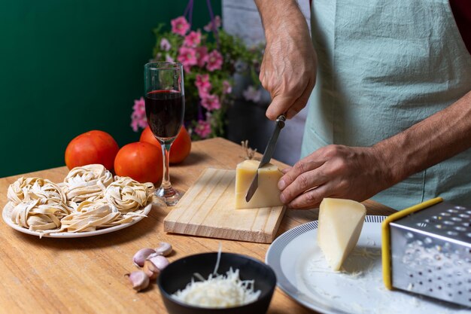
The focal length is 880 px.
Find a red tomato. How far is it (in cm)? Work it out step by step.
Position in the image: (92, 150)
Opposite edges: (65, 153), (118, 146)
Size in the image = √((118 - 65)² + (153 - 146)²) = 53 px
Real size ≈ 8.2 cm
Distance from the camera = focal length × real size / size in the image = 880 × 8.2 / 53 = 136.2 cm
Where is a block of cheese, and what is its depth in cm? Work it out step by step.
Position in the image: (339, 229)
Opposite edges: (332, 268), (344, 199)
Size in the image = √((344 - 332)² + (268 - 199)²) = 70 px
Real size ≈ 8.2 cm
Distance from the camera = focal length × real size / size in the image = 880 × 8.2 / 70 = 103.1 cm
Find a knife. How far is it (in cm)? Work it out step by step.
Position in the image: (266, 155)
Opposite edges: (247, 202), (284, 114)
Size in the image = √((284 - 247)² + (202 - 114)²) = 95 px
Real size ≈ 13.0 cm
Distance from the camera = focal length × real size / size in the image = 880 × 13.0 / 95 = 120.4 cm
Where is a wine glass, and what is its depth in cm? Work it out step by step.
Position in the image: (165, 114)
Opposite edges: (162, 62), (168, 205)
Size in the image = √((168 - 162)² + (205 - 62)²) = 143 px
Real size ≈ 20.0 cm
Distance from the camera = focal length × real size / size in the image = 880 × 20.0 / 143 = 123.1 cm
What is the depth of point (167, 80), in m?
1.222
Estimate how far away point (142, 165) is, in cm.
130.5
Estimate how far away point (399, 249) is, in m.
0.961
